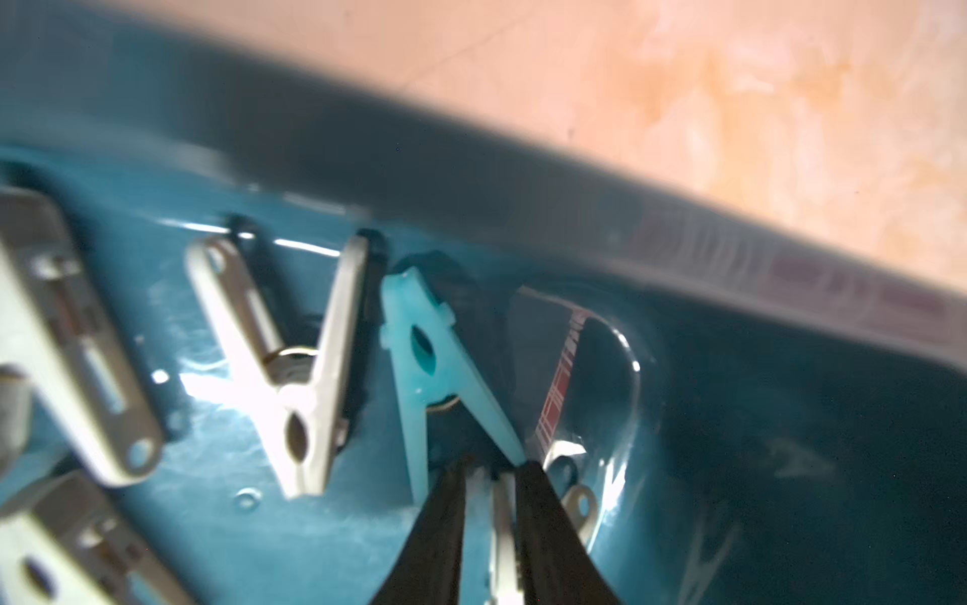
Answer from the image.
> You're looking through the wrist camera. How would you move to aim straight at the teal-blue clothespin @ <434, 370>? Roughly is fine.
0.01 meters left; 0.04 meters up
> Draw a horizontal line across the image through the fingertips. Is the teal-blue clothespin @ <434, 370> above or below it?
above
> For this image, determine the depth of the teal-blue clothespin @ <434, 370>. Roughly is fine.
roughly 0.08 meters
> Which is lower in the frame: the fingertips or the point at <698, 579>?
the point at <698, 579>
